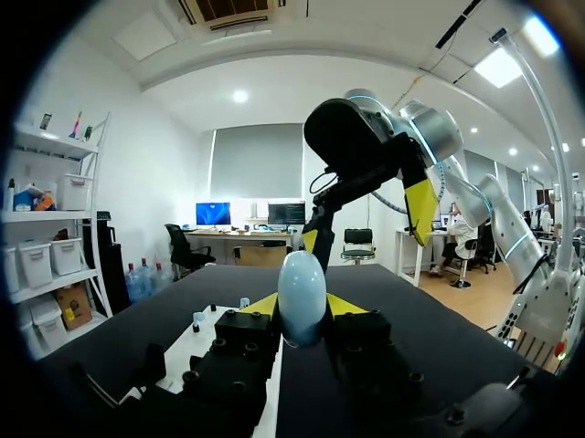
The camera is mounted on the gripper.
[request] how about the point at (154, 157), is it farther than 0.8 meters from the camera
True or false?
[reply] true
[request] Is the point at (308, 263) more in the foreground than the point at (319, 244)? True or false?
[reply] true
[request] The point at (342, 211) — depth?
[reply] about 2.86 meters
